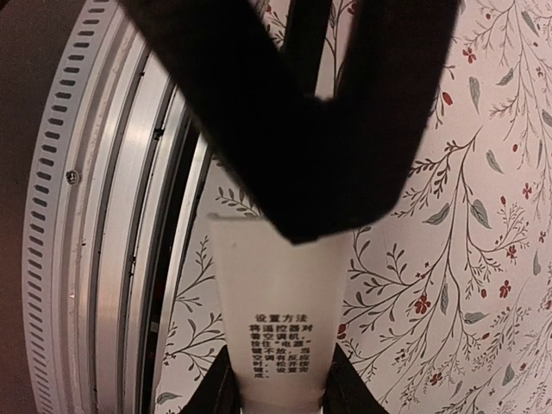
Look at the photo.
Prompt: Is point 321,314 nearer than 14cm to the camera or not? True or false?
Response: true

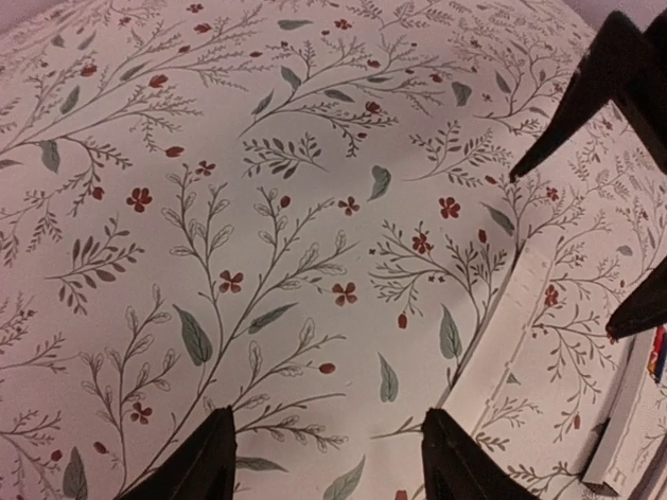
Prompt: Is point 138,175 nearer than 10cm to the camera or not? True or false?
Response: false

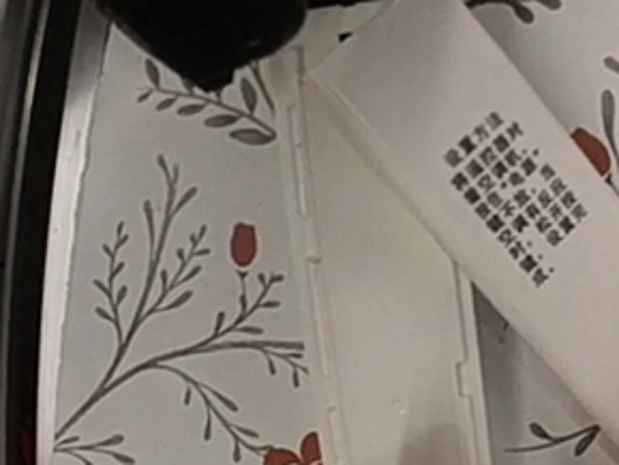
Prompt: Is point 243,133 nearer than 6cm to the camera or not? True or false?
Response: false

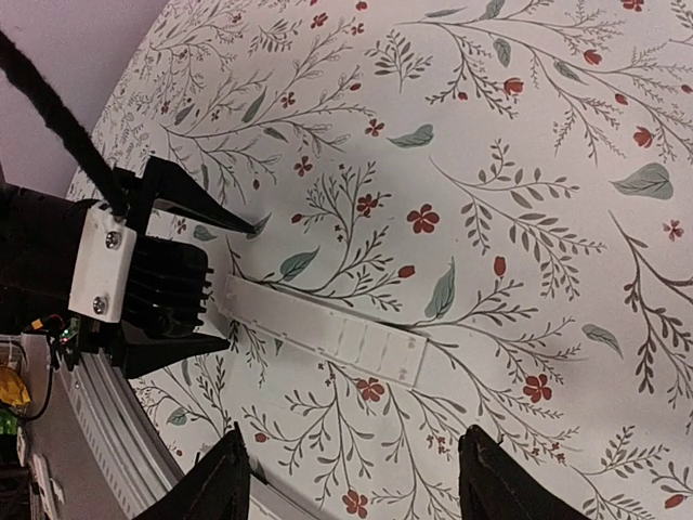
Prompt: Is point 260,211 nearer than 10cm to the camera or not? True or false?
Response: false

